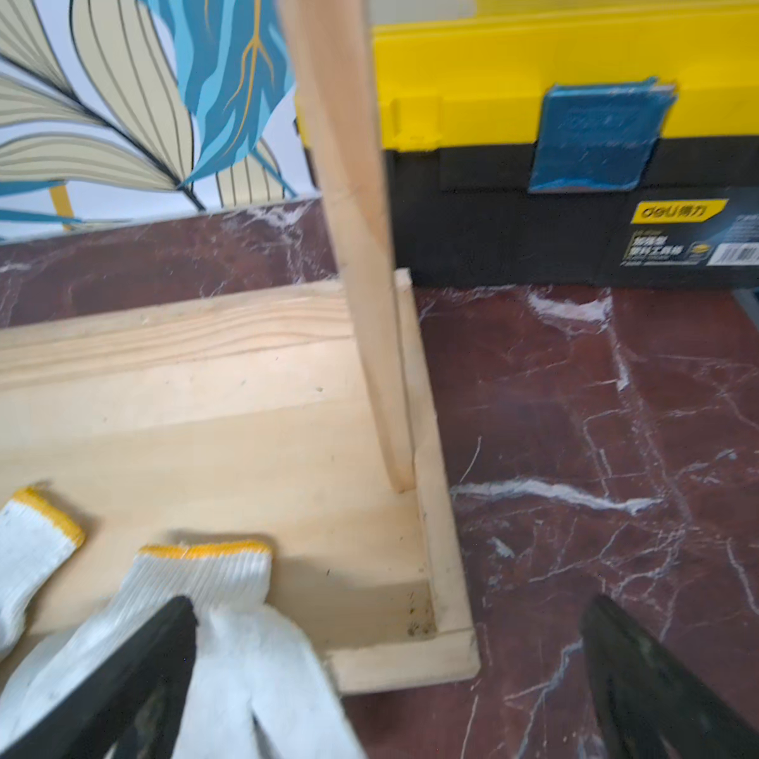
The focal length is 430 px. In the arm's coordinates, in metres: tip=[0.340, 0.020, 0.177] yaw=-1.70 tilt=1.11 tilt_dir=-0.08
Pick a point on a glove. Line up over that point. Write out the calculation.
Glove: at (243, 631)
Where the gripper would land: (411, 666)
Error right in the picture ≈ -0.078 m
Error up in the picture ≈ 0.013 m
Picture right, in the arm's axes = (cos(yaw), sin(yaw)) = (cos(-1.70), sin(-1.70)) = (-0.129, -0.992)
Picture up, in the arm's axes = (-sin(yaw), cos(yaw)) = (0.992, -0.129)
Move = error right × picture right + error up × picture up = -0.078 × (-0.129, -0.992) + 0.013 × (0.992, -0.129) = (0.023, 0.076) m
New position = tip + move = (0.340, 0.020) + (0.023, 0.076) = (0.363, 0.096) m
Length of the move = √(0.023² + 0.076²) = 0.079 m
Lined up to begin with (within 0.02 m)? 0.079 ≥ 0.02, so no
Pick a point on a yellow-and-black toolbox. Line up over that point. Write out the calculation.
Yellow-and-black toolbox: at (677, 98)
Where the gripper would land: (411, 666)
Error right in the picture ≈ 0.153 m
Error up in the picture ≈ 0.231 m
Picture right, in the arm's axes = (cos(yaw), sin(yaw)) = (cos(-1.70), sin(-1.70)) = (-0.129, -0.992)
Picture up, in the arm's axes = (-sin(yaw), cos(yaw)) = (0.992, -0.129)
Move = error right × picture right + error up × picture up = 0.153 × (-0.129, -0.992) + 0.231 × (0.992, -0.129) = (0.209, -0.182) m
New position = tip + move = (0.340, 0.020) + (0.209, -0.182) = (0.549, -0.162) m
Length of the move = √(0.209² + (-0.182)²) = 0.277 m
Lined up to begin with (within 0.02 m)? 0.277 ≥ 0.02, so no
